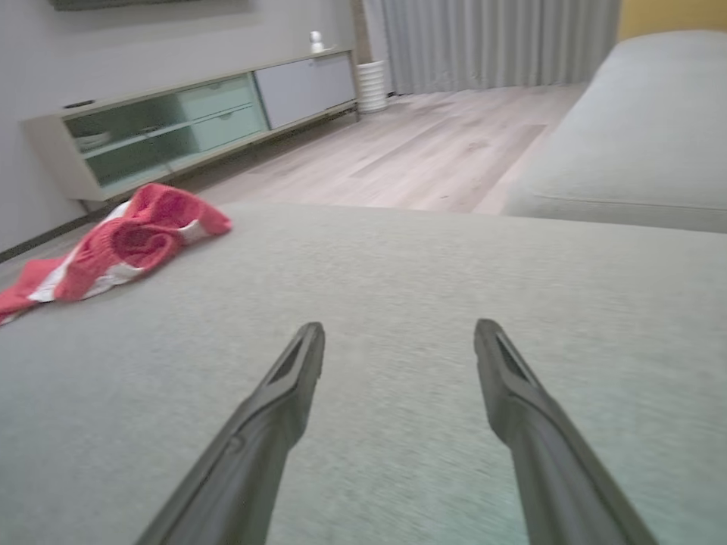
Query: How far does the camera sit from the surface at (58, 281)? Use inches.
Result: 14 inches
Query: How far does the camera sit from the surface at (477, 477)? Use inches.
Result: 5 inches
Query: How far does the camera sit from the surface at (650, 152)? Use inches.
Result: 18 inches
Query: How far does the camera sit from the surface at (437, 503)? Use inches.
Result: 5 inches
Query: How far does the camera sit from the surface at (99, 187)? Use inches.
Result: 66 inches
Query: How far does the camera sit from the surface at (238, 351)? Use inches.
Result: 9 inches
